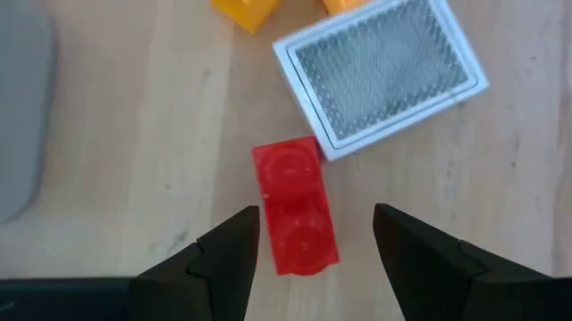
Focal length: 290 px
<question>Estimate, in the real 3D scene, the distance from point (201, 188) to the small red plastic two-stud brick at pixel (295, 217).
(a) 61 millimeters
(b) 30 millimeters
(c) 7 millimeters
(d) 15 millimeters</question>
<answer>(a) 61 millimeters</answer>
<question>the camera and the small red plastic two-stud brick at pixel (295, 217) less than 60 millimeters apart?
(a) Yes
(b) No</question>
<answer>(b) No</answer>
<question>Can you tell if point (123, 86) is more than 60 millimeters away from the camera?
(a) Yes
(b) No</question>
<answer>(a) Yes</answer>
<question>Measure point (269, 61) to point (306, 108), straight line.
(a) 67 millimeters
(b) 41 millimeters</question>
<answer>(b) 41 millimeters</answer>
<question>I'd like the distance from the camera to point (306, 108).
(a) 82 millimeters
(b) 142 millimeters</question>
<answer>(b) 142 millimeters</answer>
